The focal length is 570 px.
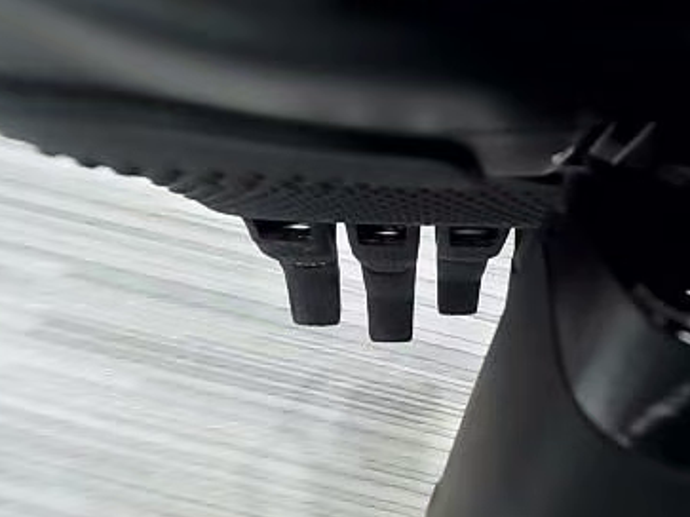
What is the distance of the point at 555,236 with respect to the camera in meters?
0.08

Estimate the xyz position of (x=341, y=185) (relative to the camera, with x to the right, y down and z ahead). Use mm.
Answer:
(0, -10, 80)

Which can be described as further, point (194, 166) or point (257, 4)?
point (194, 166)

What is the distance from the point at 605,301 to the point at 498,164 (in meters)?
0.02

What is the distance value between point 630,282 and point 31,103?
0.07 metres

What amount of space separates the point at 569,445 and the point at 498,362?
1.9cm

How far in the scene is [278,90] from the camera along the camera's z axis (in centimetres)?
6.7

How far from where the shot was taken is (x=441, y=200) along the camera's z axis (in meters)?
0.08

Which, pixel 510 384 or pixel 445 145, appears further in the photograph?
pixel 510 384

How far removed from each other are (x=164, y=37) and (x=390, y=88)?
0.02 meters

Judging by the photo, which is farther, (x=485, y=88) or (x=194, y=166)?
(x=194, y=166)

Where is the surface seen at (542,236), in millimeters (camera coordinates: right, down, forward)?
(30, -4, 85)

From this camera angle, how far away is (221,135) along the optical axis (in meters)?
0.07

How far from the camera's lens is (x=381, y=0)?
0.06m

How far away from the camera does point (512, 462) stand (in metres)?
0.09

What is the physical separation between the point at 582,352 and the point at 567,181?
0.03 meters

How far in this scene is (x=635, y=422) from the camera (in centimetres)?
6.9

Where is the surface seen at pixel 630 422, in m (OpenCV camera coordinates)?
(0.038, 0.022, 0.070)

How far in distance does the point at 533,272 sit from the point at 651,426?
0.03m

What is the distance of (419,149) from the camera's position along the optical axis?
0.223ft

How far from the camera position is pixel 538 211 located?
0.09 m
